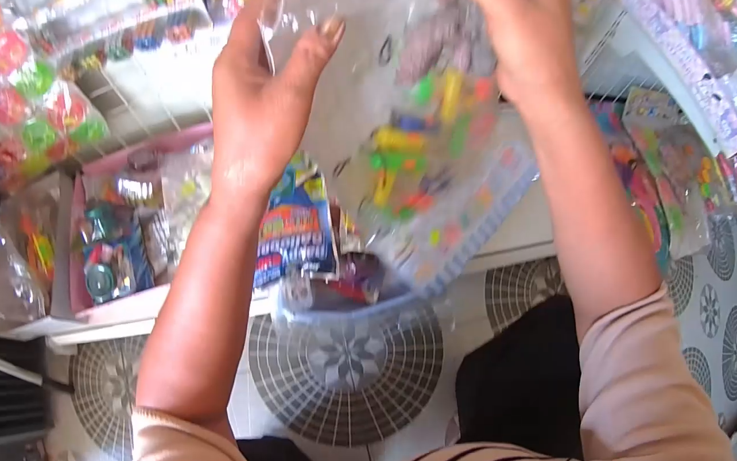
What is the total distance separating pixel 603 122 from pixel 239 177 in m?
0.99

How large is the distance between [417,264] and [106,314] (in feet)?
1.76

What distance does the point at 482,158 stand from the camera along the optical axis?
512mm

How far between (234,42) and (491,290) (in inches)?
27.08

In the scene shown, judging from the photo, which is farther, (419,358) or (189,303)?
(419,358)

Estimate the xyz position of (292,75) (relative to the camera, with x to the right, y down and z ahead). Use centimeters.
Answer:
(-3.8, -8.2, 16.9)

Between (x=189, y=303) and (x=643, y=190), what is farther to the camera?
(x=643, y=190)

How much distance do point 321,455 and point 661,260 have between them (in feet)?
3.11

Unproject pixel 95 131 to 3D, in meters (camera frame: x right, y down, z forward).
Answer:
(-0.464, -0.190, 0.456)

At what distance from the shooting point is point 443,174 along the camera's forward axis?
44.9 centimetres

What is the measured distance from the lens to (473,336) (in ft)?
2.21

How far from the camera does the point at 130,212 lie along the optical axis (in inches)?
19.77

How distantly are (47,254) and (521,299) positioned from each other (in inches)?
38.14

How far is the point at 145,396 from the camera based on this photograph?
0.20 metres

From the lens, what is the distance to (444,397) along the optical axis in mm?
624

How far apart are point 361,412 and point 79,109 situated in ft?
2.47

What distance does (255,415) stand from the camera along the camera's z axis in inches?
23.39

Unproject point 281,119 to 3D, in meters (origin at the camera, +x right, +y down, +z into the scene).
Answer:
(-0.044, -0.058, 0.173)

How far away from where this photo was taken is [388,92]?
1.124ft

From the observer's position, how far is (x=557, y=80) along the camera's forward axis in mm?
158
